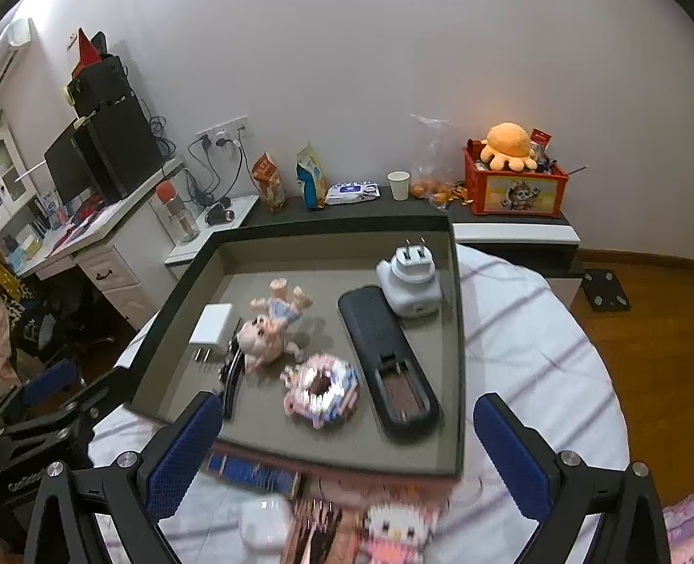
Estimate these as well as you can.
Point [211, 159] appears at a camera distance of 110.7 cm.
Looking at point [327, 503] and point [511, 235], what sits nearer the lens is point [327, 503].
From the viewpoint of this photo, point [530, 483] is 5.9 cm away.
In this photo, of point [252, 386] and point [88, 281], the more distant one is point [88, 281].
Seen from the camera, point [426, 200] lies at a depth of 101.0 cm.
